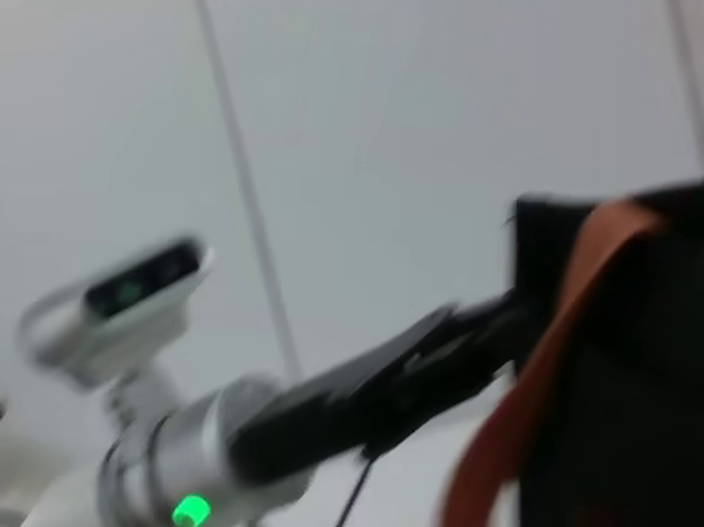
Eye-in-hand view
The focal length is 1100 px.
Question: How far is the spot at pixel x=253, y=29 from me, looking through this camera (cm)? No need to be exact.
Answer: The camera is 87cm from the spot at pixel x=253, y=29.

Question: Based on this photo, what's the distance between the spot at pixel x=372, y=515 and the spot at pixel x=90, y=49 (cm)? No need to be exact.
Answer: They're about 41cm apart.

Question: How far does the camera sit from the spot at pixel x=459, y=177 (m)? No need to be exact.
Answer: I'd estimate 0.92m.

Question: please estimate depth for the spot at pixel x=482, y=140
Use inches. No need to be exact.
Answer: It's 36in away.

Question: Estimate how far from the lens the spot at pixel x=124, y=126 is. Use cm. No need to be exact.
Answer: It's 85cm away.

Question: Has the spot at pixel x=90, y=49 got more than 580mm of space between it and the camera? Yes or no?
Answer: Yes.

